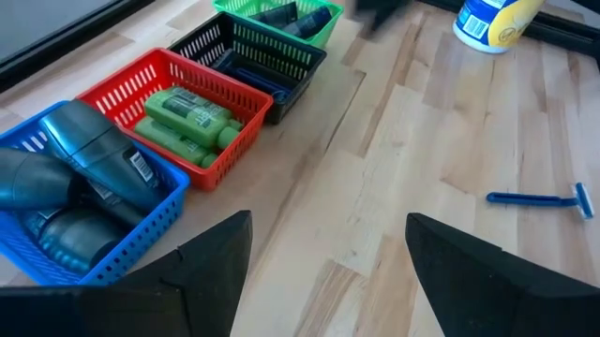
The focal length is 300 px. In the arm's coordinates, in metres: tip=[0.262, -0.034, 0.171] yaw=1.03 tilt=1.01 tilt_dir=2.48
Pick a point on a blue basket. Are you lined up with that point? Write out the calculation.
Blue basket: at (25, 137)
Going straight down, the gripper lands at: (273, 324)
Gap right in the image ≈ -0.227 m
Gap up in the image ≈ 0.129 m
Image right, in the arm's axes = (cos(yaw), sin(yaw)) = (cos(1.03), sin(1.03)) = (0.515, 0.857)
Image up, in the arm's axes = (-sin(yaw), cos(yaw)) = (-0.857, 0.515)
Move = gap right × image right + gap up × image up = -0.227 × (0.515, 0.857) + 0.129 × (-0.857, 0.515) = (-0.227, -0.128) m
New position = tip + move = (0.262, -0.034) + (-0.227, -0.128) = (0.035, -0.162) m
Distance to move = √((-0.227)² + (-0.128)²) = 0.261 m
Lined up (within 0.02 m)? 0.261 ≥ 0.02, so no
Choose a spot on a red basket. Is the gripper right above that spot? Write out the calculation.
Red basket: at (161, 70)
Going straight down, the gripper lands at: (273, 324)
Gap right in the image ≈ -0.148 m
Gap up in the image ≈ 0.251 m
Image right, in the arm's axes = (cos(yaw), sin(yaw)) = (cos(1.03), sin(1.03)) = (0.515, 0.857)
Image up, in the arm's axes = (-sin(yaw), cos(yaw)) = (-0.857, 0.515)
Move = gap right × image right + gap up × image up = -0.148 × (0.515, 0.857) + 0.251 × (-0.857, 0.515) = (-0.291, 0.002) m
New position = tip + move = (0.262, -0.034) + (-0.291, 0.002) = (-0.029, -0.032) m
Distance to move = √((-0.291)² + 0.002²) = 0.291 m
Lined up (within 0.02 m)? 0.291 ≥ 0.02, so no
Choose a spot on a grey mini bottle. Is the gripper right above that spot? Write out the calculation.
Grey mini bottle: at (88, 141)
Going straight down, the gripper lands at: (273, 324)
Gap right in the image ≈ -0.153 m
Gap up in the image ≈ 0.101 m
Image right, in the arm's axes = (cos(yaw), sin(yaw)) = (cos(1.03), sin(1.03)) = (0.515, 0.857)
Image up, in the arm's axes = (-sin(yaw), cos(yaw)) = (-0.857, 0.515)
Move = gap right × image right + gap up × image up = -0.153 × (0.515, 0.857) + 0.101 × (-0.857, 0.515) = (-0.165, -0.079) m
New position = tip + move = (0.262, -0.034) + (-0.165, -0.079) = (0.097, -0.113) m
Distance to move = √((-0.165)² + (-0.079)²) = 0.183 m
Lined up (within 0.02 m)? 0.183 ≥ 0.02, so no
